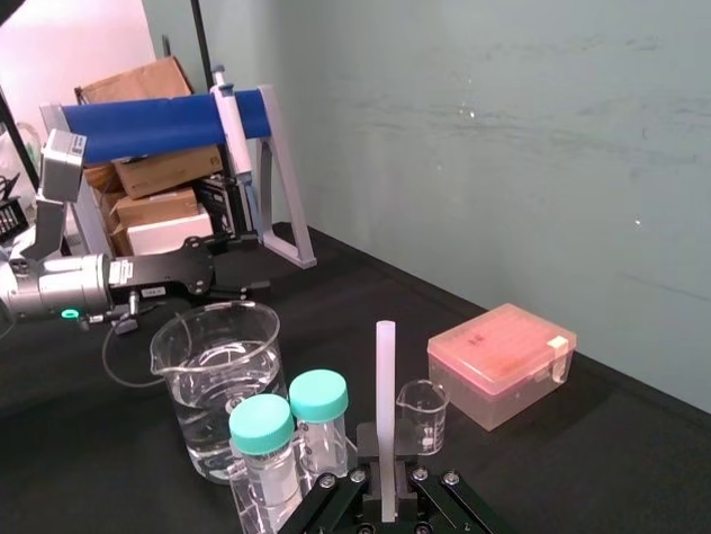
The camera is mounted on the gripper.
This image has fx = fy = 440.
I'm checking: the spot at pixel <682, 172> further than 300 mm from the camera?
Yes.
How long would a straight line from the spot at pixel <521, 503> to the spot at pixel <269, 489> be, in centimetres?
approx 18.8 cm
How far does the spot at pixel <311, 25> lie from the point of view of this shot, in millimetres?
Maybe 1156 mm.
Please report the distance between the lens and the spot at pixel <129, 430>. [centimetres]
Maybe 40.8 cm.
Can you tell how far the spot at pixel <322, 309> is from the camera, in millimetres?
Maybe 597 mm.
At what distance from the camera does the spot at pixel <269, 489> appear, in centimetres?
Depth: 24.8 cm.
